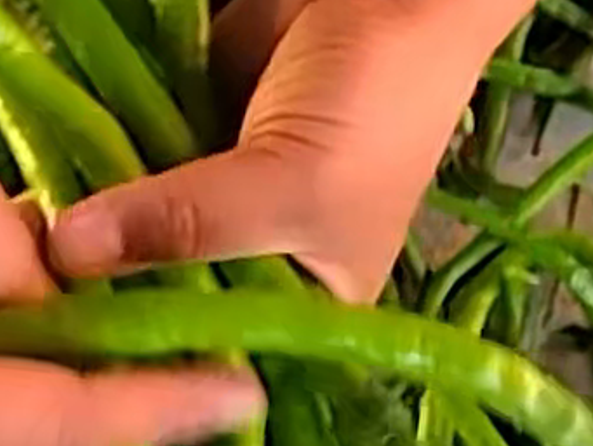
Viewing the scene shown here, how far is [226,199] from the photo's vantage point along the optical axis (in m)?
0.285

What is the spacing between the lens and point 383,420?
0.287 m

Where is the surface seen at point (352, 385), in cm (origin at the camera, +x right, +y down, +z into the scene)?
(1.3, 3.7, 29.2)

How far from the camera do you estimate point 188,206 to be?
28.2 cm

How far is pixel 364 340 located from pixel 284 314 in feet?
0.057

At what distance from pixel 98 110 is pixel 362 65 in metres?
0.063

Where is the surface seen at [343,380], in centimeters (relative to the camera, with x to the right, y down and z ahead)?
(1.1, 3.6, 29.3)

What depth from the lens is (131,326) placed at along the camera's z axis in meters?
0.268

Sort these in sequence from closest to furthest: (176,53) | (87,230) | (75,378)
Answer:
1. (75,378)
2. (87,230)
3. (176,53)

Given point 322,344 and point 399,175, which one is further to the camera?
point 399,175

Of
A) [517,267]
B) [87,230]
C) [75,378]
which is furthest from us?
[517,267]

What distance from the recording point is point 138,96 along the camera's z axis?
307 mm

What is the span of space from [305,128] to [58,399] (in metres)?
0.084

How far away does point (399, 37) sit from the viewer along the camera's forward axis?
11.88 inches

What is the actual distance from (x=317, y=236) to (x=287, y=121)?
0.089 ft

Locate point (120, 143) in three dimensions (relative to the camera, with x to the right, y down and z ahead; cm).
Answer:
(-4.2, -1.9, 30.3)

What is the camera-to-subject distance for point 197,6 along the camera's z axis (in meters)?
0.323

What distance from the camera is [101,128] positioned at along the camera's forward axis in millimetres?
304

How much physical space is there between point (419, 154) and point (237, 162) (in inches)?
1.98

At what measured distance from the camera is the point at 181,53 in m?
0.321

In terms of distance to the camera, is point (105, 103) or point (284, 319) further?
point (105, 103)

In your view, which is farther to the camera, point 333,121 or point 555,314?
point 555,314

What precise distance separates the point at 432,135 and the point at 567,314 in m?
0.237
